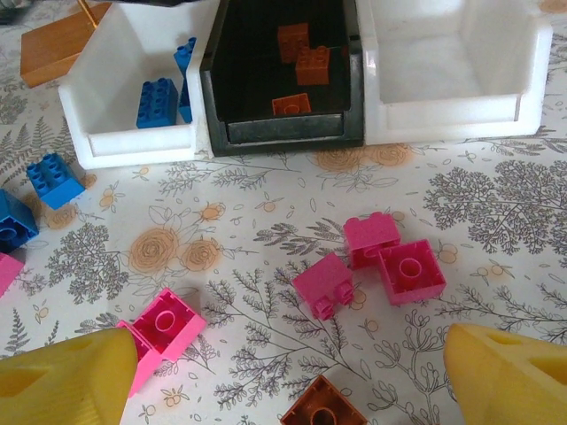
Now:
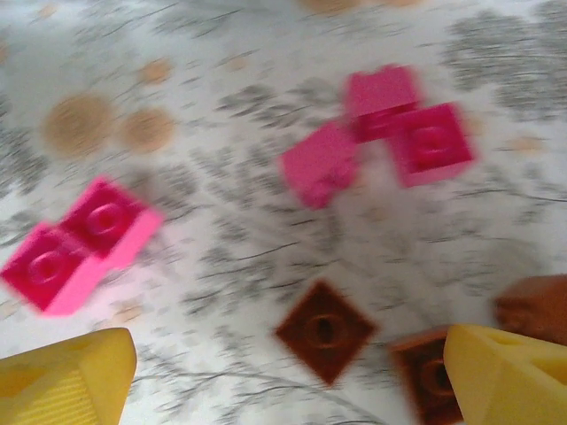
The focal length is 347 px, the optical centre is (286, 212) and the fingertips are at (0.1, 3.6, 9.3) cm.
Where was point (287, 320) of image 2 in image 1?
[292, 410]
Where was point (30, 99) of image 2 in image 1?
[123, 230]
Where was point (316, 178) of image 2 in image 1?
[321, 295]
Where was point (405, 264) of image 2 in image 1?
[395, 370]
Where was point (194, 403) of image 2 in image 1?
out of view
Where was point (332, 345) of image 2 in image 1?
out of view
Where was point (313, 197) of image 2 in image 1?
[319, 310]
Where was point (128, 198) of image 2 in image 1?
[184, 305]
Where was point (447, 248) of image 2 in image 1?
[432, 357]
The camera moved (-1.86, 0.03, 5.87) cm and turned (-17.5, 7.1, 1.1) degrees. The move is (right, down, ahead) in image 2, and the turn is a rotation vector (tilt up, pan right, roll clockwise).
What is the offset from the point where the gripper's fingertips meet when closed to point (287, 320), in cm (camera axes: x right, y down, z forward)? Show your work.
Match in image 1: (292, 410)
Lens distortion: small
With the camera's turn undone = (292, 410) rotated by (17.5, -7.1, -1.1) degrees = (253, 288)
Disparity in x = 253 - 287 = -34 px
Pixels from centre = 253 - 286 = -33 px
Depth = (focal length * move right - pixels from centre * move ahead) / disparity = (347 * (-1.86) - (-33) * 5.87) / (-34) = (-645.42 - (-193.71)) / (-34) = -451.71 / (-34) = 13.3 cm
Right of the camera = (x - centre x) * depth / focal length = (287 - 286) * 13.3 / 347 = 0.0 cm
Down from the camera = (y - centre y) * depth / focal length = (320 - 212) * 13.3 / 347 = 4.1 cm
From the fingertips = (right, down, depth) - fingertips = (0.0, 4.1, 13.3) - (0.1, 3.6, 9.3) = (-0.1, 0.5, 4.0) cm
If I closed now, would that point be between the fingertips? no
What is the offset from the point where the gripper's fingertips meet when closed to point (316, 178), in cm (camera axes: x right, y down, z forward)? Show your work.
Match in image 1: (321, 295)
Lens distortion: small
With the camera's turn undone = (321, 295) rotated by (17.5, -7.1, -1.1) degrees = (278, 187)
Disparity in x = 278 - 316 = -38 px
Pixels from centre = 278 - 286 = -8 px
Depth = (focal length * move right - pixels from centre * move ahead) / disparity = (347 * (-1.86) - (-8) * 5.87) / (-38) = (-645.42 - (-46.96)) / (-38) = -598.46 / (-38) = 15.7 cm
Right of the camera = (x - centre x) * depth / focal length = (316 - 286) * 15.7 / 347 = 1.4 cm
Down from the camera = (y - centre y) * depth / focal length = (178 - 212) * 15.7 / 347 = -1.5 cm
From the fingertips = (right, down, depth) - fingertips = (1.4, -1.5, 15.7) - (0.1, 3.6, 9.3) = (1.3, -5.1, 6.4) cm
If I closed now, would that point be between the fingertips? no
